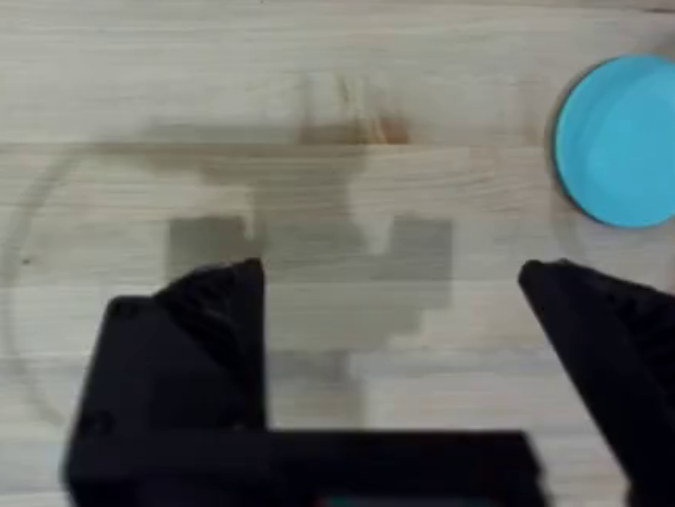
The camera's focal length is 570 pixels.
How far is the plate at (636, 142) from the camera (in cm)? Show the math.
Real size ≈ 11.5 cm
Edges: (632, 55), (632, 226)
Apparent size = 226 − 55 = 171 px
Distance = focal length × real size / apparent size = 570 × 11.5 / 171 = 38.3 cm
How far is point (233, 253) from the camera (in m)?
0.38
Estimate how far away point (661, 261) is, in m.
0.40
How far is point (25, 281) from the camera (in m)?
0.36
